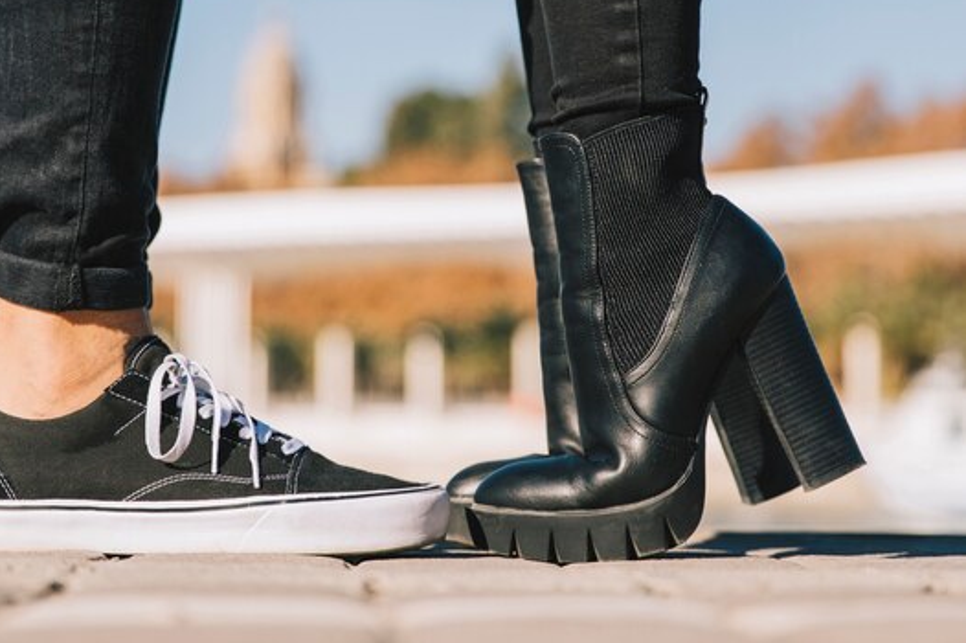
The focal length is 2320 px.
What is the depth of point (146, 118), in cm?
136.7
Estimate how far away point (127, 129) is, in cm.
135.5
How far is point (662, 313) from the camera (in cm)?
139.2
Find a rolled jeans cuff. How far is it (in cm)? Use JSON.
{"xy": [67, 283], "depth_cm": 133.8}
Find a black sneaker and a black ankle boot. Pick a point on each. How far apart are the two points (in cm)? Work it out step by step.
Black sneaker: pixel (166, 476), depth ≈ 136.5 cm
Black ankle boot: pixel (663, 357), depth ≈ 138.6 cm
Gap in the image plane ≈ 30.3 cm
Depth gap = 138.6 - 136.5 = 2.1 cm
Straight-line distance = sqrt(gap in the image plane^2 + depth gap^2) = sqrt(30.3^2 + 2.1^2) = 30.4 cm
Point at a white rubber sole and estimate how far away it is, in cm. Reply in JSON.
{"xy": [204, 524], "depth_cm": 135.3}
